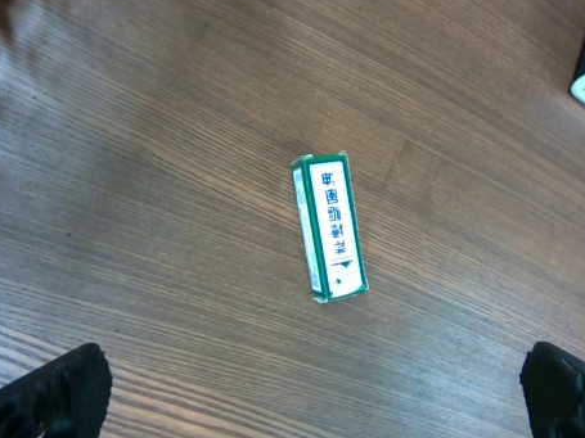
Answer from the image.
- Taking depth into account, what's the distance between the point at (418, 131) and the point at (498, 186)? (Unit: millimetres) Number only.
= 88
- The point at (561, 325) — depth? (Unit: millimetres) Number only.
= 356
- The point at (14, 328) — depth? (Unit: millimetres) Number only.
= 247
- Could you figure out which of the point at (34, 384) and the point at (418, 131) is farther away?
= point at (418, 131)
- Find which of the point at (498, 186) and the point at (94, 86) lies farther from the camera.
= point at (498, 186)
